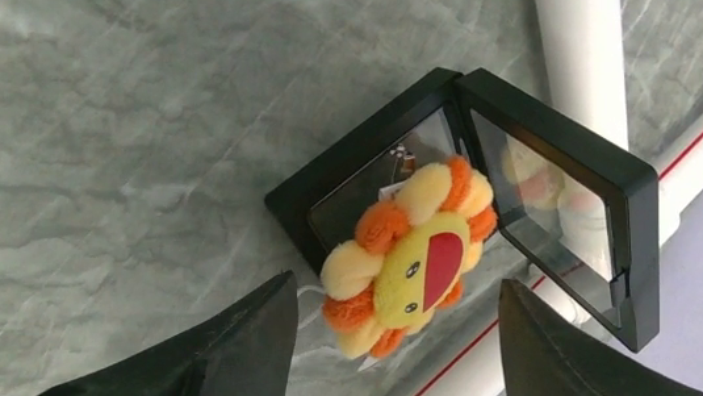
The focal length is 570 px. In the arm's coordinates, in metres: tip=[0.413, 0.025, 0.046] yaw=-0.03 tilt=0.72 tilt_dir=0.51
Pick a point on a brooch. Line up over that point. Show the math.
Brooch: at (413, 262)
Going straight down, the gripper lands at: (395, 288)
Offset right in the image: about 0.006 m
Offset up in the image: about 0.007 m
Image right, in the arm's axes = (cos(yaw), sin(yaw)) = (cos(-0.03), sin(-0.03)) = (1.000, -0.030)
Image up, in the arm's axes = (-sin(yaw), cos(yaw)) = (0.030, 1.000)
Move = offset right * image right + offset up * image up = 0.006 * (1.000, -0.030) + 0.007 * (0.030, 1.000) = (0.006, 0.007) m
New position = tip + move = (0.413, 0.025) + (0.006, 0.007) = (0.419, 0.032) m
Distance to move = sqrt(0.006^2 + 0.007^2) = 0.009 m
Already lined up (within 0.02 m)? 0.009 < 0.02, so yes
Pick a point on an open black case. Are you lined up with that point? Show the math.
Open black case: at (626, 233)
Going straight down, the gripper lands at: (395, 288)
Offset right in the image: about 0.037 m
Offset up in the image: about 0.023 m
Image right, in the arm's axes = (cos(yaw), sin(yaw)) = (cos(-0.03), sin(-0.03)) = (1.000, -0.030)
Image up, in the arm's axes = (-sin(yaw), cos(yaw)) = (0.030, 1.000)
Move = offset right * image right + offset up * image up = 0.037 * (1.000, -0.030) + 0.023 * (0.030, 1.000) = (0.038, 0.022) m
New position = tip + move = (0.413, 0.025) + (0.038, 0.022) = (0.451, 0.047) m
Distance to move = sqrt(0.038^2 + 0.022^2) = 0.044 m
Lined up (within 0.02 m)? 0.044 >= 0.02, so no
